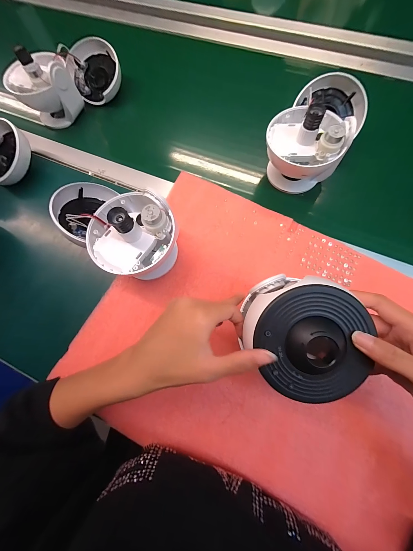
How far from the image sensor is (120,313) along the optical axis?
33.7 centimetres

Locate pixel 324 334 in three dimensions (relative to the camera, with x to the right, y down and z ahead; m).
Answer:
(0.096, 0.048, 0.179)

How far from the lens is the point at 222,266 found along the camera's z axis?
347mm

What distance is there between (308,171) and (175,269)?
254 millimetres

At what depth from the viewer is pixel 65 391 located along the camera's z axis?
224 millimetres

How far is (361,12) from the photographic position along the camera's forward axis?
1.04 metres

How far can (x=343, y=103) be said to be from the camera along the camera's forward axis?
38.0 cm

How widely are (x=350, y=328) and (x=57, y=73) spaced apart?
23.73 inches

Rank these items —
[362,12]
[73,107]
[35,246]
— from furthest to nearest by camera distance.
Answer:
[362,12] → [73,107] → [35,246]

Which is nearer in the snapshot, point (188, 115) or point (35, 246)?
point (35, 246)

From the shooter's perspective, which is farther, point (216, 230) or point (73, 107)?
point (73, 107)

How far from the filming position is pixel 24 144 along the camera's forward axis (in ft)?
1.32

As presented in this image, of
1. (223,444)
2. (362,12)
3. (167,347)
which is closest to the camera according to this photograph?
(167,347)

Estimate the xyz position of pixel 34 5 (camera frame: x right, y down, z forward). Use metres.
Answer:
(-0.513, -0.807, 0.653)

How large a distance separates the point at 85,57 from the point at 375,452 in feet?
2.78

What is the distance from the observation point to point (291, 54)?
509mm

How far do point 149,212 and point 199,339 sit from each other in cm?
17.1

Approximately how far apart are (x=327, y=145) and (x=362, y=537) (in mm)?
485

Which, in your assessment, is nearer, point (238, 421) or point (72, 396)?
point (72, 396)

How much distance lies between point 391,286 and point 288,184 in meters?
0.23

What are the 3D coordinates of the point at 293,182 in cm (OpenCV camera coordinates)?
(15.8, -16.9, 39.8)

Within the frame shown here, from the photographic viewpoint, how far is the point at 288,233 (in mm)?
354

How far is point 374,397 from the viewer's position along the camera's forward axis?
28.3 cm
